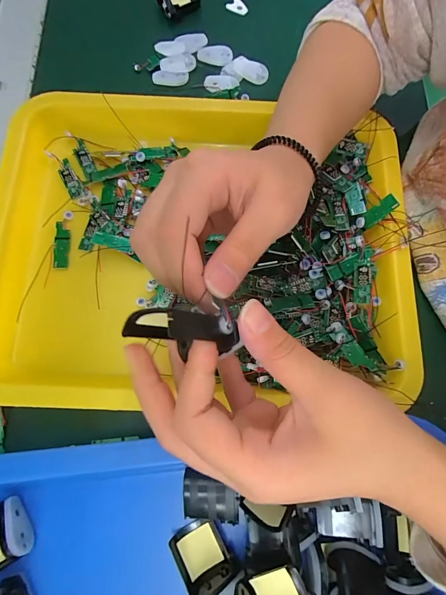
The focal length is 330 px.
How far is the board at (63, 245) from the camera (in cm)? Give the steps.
Endpoints: (61, 222), (60, 268)
Physical size ~ 4.0 cm
Apparent size = sqrt((61 - 60)**2 + (268 - 222)**2) = 46 px
Distance = focal length * physical size / apparent size = 330 * 4.0 / 46 = 28.7 cm
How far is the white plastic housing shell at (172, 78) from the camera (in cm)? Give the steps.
Endpoints: (151, 77), (188, 80)
Physical size ~ 3.8 cm
Apparent size = sqrt((188 - 151)**2 + (80 - 77)**2) = 37 px
Distance = focal length * physical size / apparent size = 330 * 3.8 / 37 = 33.9 cm
